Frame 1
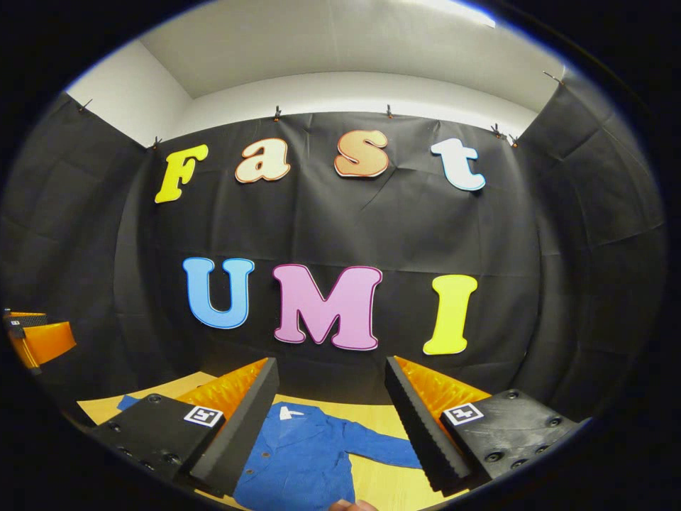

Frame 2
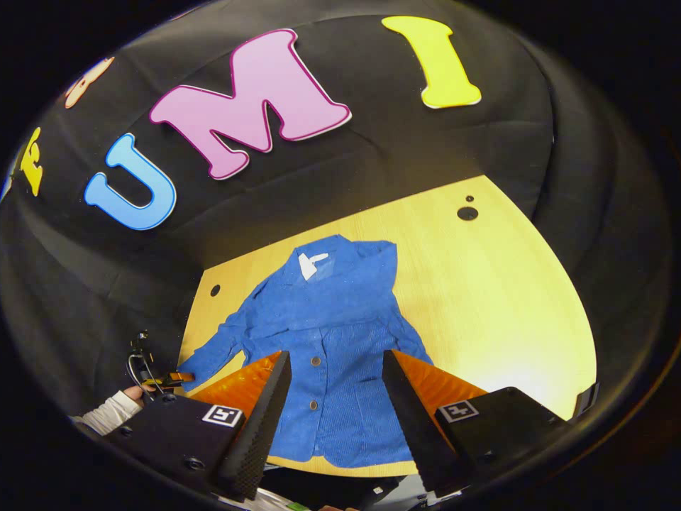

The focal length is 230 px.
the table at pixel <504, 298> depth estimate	13.6 in
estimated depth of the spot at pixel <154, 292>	30.1 in
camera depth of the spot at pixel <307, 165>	19.0 in
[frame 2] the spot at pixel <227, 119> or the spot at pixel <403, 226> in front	the spot at pixel <227, 119>
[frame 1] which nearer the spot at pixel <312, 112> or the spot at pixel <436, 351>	the spot at pixel <436, 351>
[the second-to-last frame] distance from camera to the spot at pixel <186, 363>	29.7 in
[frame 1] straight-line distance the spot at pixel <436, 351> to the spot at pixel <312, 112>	46.3 in
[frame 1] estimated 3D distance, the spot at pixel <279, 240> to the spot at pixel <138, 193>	33.9 in
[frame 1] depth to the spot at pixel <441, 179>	28.2 in
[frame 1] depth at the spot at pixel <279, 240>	28.8 in
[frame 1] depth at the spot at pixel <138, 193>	30.3 in
